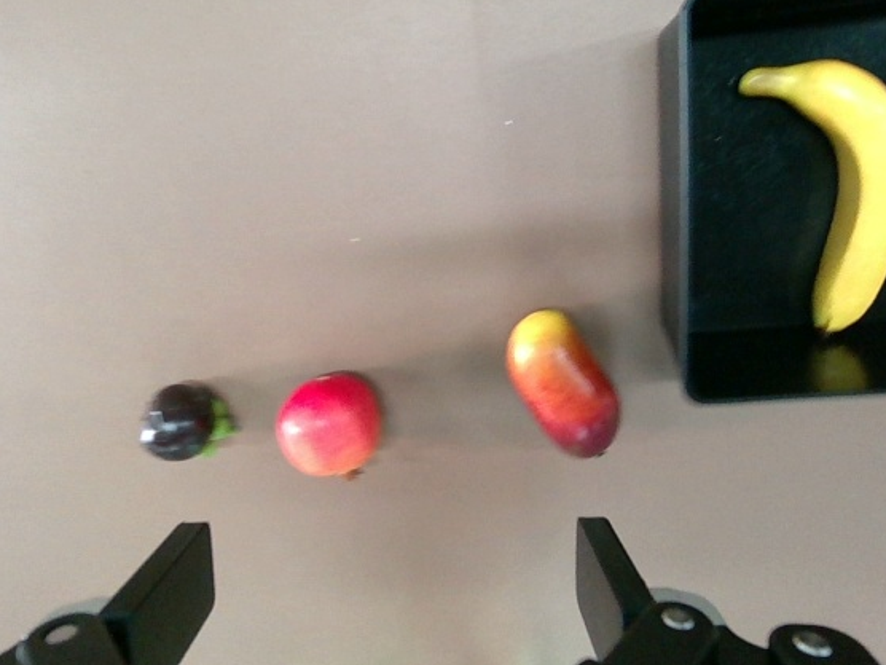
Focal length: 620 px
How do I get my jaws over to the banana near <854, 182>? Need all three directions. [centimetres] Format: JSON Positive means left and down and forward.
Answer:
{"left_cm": -28.8, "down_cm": -11.9, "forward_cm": 25.4}
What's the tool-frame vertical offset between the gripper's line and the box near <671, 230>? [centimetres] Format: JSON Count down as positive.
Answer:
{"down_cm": -8.7}
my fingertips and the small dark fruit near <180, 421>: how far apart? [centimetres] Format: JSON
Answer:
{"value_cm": 37.3}
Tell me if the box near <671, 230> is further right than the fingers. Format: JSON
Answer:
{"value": true}
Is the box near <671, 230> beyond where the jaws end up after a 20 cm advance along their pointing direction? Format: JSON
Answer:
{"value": true}
